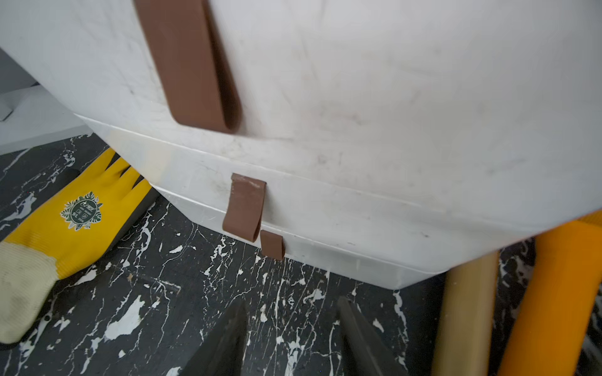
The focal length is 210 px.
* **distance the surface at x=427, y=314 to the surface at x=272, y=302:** 146 millimetres
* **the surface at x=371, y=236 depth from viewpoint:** 121 millimetres
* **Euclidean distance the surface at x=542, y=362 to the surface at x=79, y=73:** 319 millimetres
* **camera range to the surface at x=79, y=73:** 88 millimetres
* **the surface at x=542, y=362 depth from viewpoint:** 151 millimetres
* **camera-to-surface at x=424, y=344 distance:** 185 millimetres
